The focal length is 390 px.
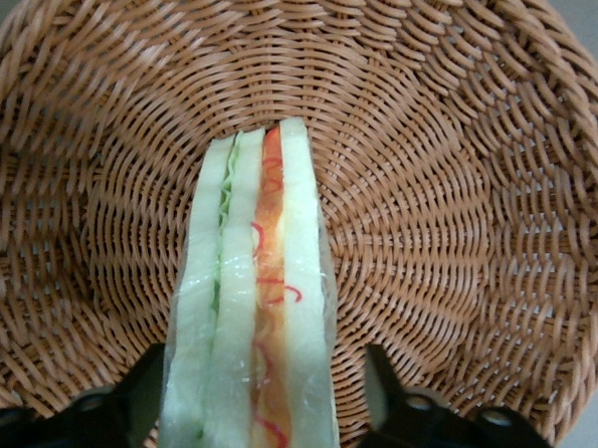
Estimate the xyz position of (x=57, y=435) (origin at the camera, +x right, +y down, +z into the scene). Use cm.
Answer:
(-6.3, 5.5, 10.0)

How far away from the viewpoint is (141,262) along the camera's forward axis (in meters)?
0.20

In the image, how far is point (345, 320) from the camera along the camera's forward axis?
0.21m

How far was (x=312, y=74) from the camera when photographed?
19.3 centimetres

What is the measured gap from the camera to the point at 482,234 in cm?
20.1

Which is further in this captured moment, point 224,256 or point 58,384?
point 58,384

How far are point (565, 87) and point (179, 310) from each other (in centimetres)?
16.9

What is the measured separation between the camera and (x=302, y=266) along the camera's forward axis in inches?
5.27

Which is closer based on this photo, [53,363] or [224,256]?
[224,256]

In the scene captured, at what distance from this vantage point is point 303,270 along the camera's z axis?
133 millimetres

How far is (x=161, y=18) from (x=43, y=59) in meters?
0.05

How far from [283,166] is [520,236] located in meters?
0.12

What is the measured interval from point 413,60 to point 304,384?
15.8 centimetres

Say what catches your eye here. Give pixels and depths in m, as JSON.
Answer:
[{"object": "basket weave", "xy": [457, 214], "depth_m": 0.199}, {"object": "sandwich", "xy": [250, 314], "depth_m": 0.124}]

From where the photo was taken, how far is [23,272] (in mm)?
183

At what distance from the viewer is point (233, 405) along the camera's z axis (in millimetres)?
109

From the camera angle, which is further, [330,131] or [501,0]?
[330,131]

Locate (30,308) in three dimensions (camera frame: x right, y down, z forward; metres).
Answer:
(-0.128, 0.041, 0.184)
